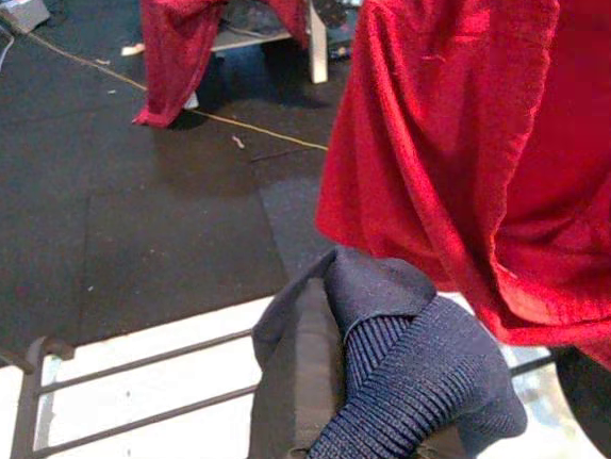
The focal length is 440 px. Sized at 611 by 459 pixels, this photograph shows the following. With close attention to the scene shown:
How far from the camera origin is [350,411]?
6.1 cm

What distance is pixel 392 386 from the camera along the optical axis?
2.46 inches

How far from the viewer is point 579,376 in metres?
0.67

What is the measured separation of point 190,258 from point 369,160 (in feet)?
2.45

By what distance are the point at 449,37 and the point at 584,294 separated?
22.9cm

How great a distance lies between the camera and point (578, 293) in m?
0.35

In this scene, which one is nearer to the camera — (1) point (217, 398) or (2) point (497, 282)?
(2) point (497, 282)

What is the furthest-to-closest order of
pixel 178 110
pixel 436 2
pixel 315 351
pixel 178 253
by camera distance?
pixel 178 110 > pixel 178 253 > pixel 436 2 > pixel 315 351

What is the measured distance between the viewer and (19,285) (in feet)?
3.23

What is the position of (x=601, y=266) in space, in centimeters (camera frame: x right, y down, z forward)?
(23.8, 3.0, 34.9)

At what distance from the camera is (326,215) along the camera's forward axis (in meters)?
0.47

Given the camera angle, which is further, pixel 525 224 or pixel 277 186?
pixel 277 186

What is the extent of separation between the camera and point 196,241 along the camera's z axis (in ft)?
3.43

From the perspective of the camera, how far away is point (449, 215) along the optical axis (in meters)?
0.33

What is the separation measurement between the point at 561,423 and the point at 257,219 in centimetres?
74.4

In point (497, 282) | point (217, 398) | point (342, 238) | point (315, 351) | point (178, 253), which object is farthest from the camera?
point (178, 253)

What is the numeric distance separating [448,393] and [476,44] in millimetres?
242

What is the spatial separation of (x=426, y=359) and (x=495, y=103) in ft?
0.80

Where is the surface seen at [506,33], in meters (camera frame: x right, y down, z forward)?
(0.109, -0.106, 0.237)

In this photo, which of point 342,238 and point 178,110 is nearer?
point 342,238

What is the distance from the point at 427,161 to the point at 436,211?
38 mm

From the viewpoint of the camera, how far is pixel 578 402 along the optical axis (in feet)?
2.20

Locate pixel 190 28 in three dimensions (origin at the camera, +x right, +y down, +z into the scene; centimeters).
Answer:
(-28.0, -48.7, 106.2)
